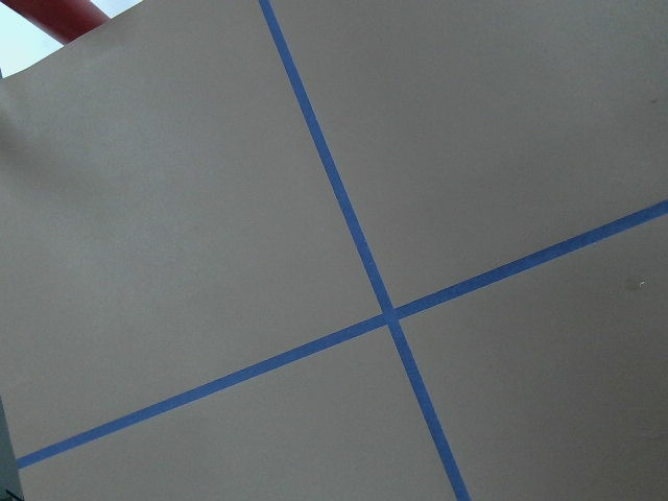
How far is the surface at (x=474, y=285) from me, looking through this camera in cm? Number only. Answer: 39.6
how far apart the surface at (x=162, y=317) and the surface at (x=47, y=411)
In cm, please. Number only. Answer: 15.3
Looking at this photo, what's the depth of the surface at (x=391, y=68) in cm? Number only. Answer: 43.5
